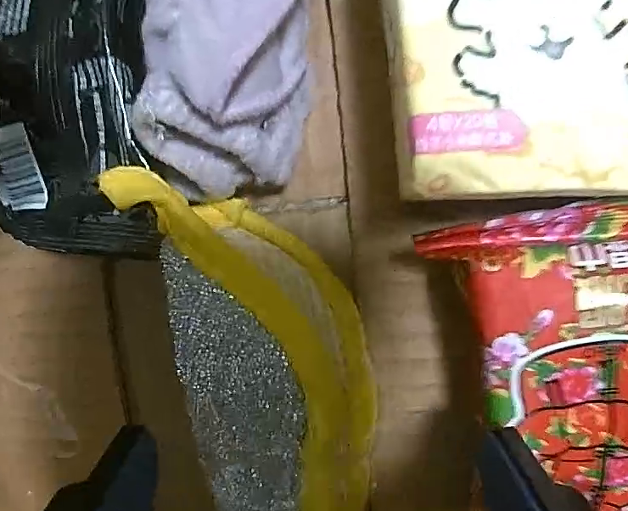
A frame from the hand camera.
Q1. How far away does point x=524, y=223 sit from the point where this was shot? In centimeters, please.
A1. The camera is 12.2 cm from point x=524, y=223.

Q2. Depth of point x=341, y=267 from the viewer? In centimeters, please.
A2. Estimated at 15.0 cm.

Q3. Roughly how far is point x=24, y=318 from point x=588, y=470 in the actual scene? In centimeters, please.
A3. I'd say 18.6 cm.

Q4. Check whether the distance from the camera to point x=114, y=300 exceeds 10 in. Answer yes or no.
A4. no

